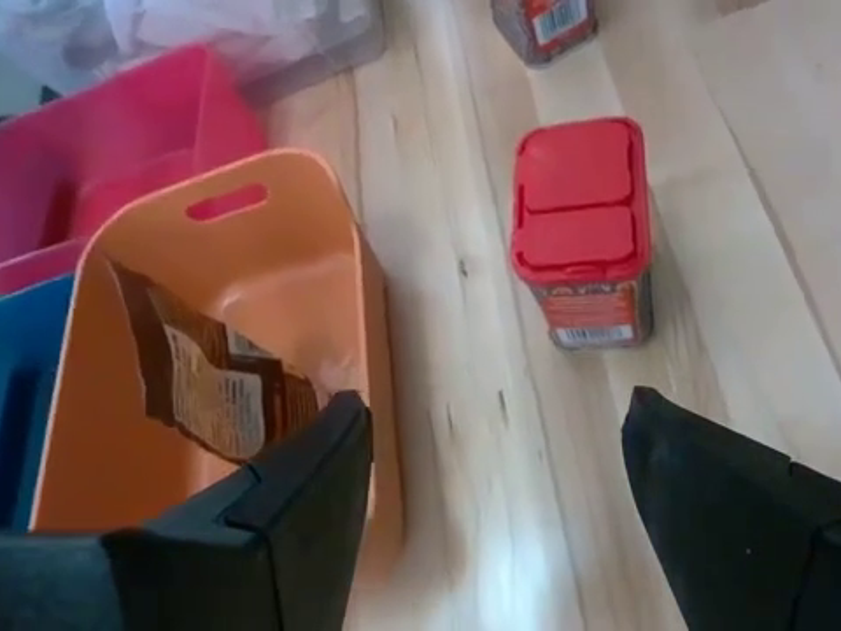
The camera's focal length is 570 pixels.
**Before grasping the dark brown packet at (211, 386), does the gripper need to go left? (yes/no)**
Yes.

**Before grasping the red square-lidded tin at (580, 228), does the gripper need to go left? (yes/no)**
No.

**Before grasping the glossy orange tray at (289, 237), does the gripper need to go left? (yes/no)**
Yes.

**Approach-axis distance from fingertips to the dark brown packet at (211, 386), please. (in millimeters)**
Estimated 98 mm.

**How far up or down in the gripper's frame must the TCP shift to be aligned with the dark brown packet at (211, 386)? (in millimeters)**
Go 42 mm down.

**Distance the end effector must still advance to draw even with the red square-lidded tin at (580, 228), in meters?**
Close to 0.108 m.

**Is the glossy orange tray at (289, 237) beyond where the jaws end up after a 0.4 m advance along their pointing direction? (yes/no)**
No.

